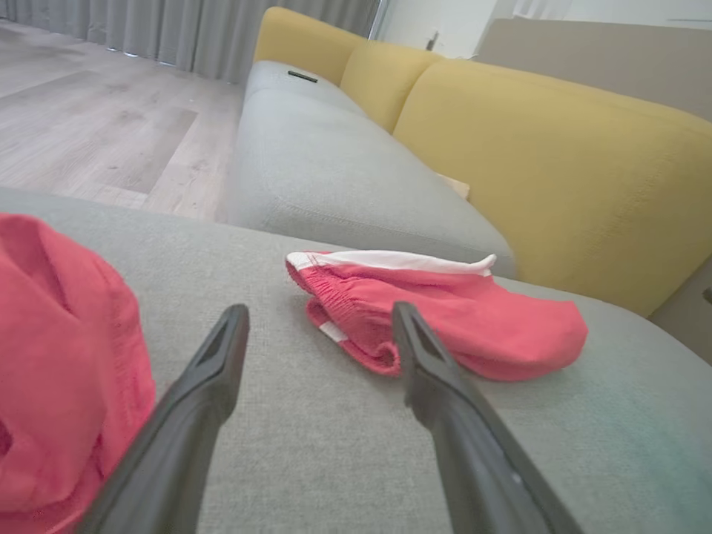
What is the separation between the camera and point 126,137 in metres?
1.40

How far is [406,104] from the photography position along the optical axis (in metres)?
1.56

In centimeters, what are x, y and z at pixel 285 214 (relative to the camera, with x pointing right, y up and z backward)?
(-11.4, 8.4, -58.0)

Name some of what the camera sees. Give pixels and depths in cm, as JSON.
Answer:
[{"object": "wrists", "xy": [452, 311], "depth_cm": 28.4}]

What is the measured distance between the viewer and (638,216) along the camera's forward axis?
67.6 cm

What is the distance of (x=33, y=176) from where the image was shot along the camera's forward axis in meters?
0.94

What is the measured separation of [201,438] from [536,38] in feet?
5.72

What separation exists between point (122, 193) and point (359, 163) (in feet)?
2.47

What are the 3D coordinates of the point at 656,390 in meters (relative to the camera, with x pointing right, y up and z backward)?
(0.310, -0.128, -0.390)

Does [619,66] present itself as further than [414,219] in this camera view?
Yes

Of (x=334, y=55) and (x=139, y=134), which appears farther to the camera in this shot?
(x=334, y=55)

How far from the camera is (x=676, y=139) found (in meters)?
0.64

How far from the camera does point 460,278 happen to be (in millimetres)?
371

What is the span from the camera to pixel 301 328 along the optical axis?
0.858ft

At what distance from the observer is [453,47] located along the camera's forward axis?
76.12 inches

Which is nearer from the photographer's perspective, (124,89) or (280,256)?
(280,256)

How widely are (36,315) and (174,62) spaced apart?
3.74m

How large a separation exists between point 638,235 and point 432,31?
1.97 m
